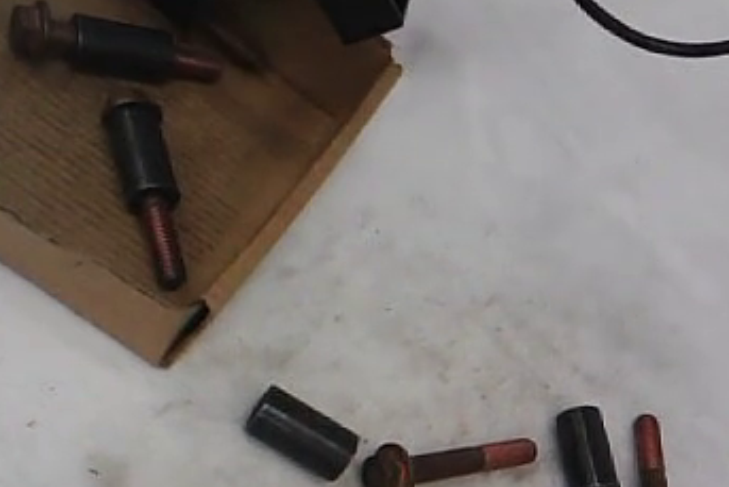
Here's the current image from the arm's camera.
Q1. Can I get the width of the short black sleeve in centimeters?
A1. 1.7cm

Q2. Please tell me the depth of the reddish rusty bolt as seen from the camera. (Unit: centimeters)
A2. 35.9cm

Q3. How long would the short black sleeve be if I held it up to a ruler in centimeters?
A3. 3.5cm

